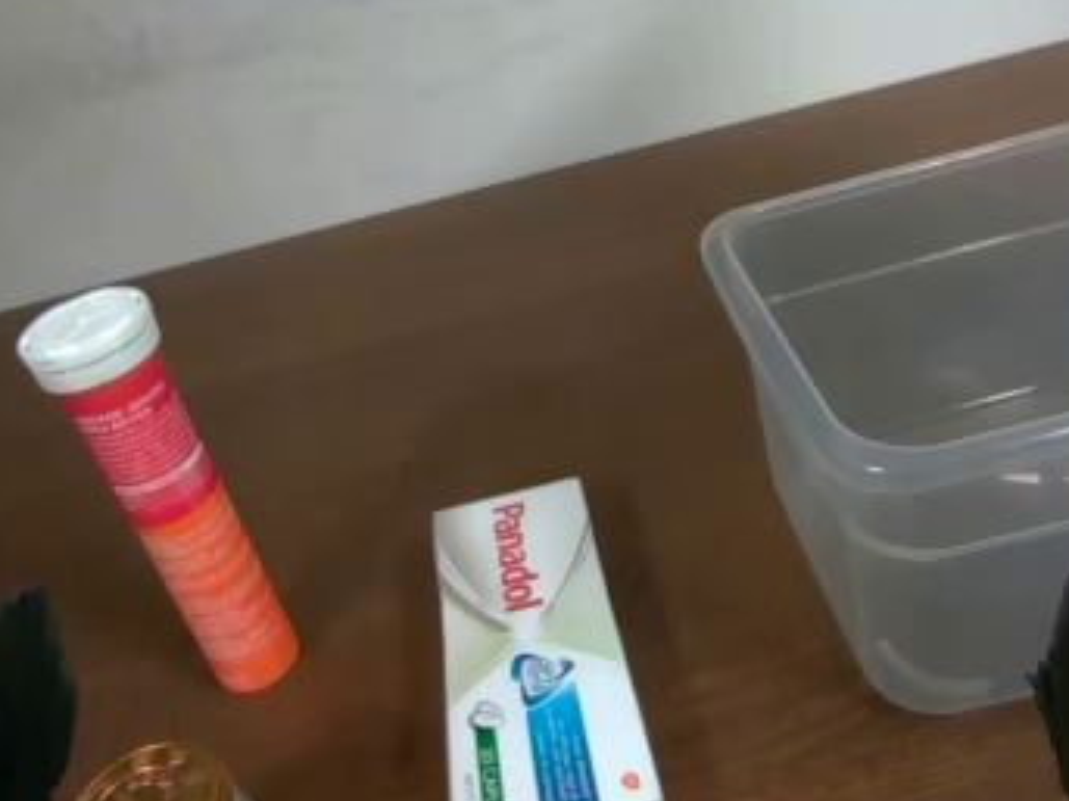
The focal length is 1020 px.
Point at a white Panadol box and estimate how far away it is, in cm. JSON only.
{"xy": [546, 740], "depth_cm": 25.5}
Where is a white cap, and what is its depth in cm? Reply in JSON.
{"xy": [88, 338], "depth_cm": 25.3}
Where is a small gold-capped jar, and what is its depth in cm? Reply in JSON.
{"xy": [160, 793], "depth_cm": 23.2}
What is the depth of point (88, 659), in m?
0.348
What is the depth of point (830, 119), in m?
0.616
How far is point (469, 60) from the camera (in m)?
0.598
